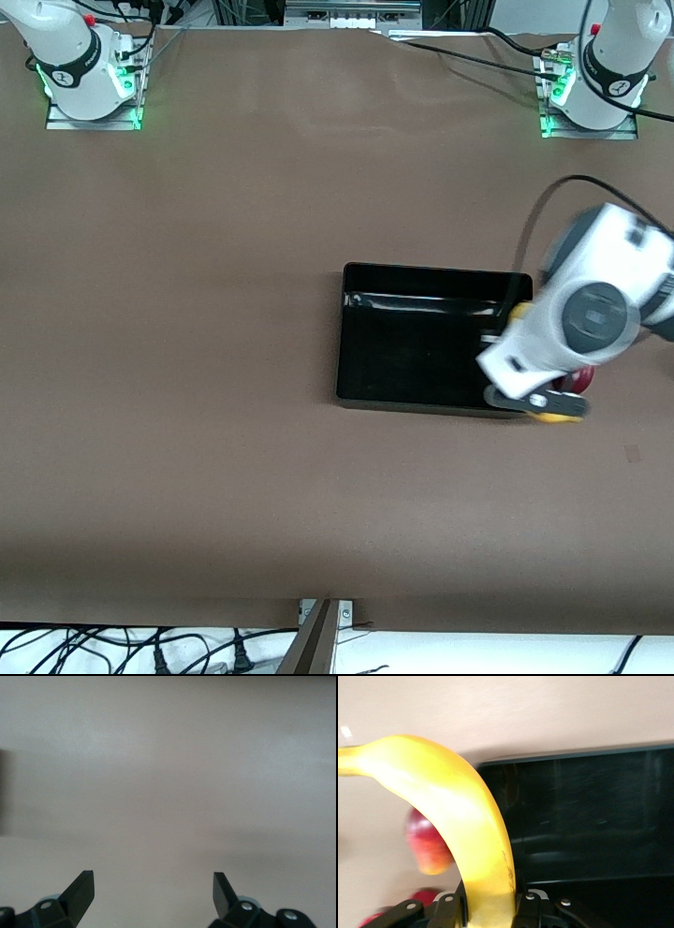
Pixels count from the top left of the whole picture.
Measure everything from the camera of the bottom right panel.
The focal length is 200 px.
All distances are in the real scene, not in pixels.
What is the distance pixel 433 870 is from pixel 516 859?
130 millimetres

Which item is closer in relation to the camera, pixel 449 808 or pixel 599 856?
pixel 449 808

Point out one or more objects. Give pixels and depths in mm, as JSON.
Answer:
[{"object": "banana", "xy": [458, 818], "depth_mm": 95}]

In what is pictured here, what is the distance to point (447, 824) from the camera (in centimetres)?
9.6

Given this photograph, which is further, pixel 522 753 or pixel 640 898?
pixel 640 898

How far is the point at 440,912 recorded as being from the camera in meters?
0.100

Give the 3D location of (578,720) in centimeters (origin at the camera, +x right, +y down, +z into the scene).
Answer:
(9.1, -10.8, 26.0)

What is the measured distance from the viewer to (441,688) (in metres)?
0.252

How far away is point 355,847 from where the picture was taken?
13.53 inches

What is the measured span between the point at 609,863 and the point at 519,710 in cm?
27.8

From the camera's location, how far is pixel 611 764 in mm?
278

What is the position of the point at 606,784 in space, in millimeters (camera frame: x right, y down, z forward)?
(141, -28, 288)

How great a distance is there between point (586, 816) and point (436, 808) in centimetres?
26.2

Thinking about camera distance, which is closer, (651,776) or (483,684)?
(483,684)

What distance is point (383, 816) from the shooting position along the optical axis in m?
0.320

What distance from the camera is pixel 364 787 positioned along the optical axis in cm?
30.4

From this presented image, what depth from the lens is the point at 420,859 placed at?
0.942ft

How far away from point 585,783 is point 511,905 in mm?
222
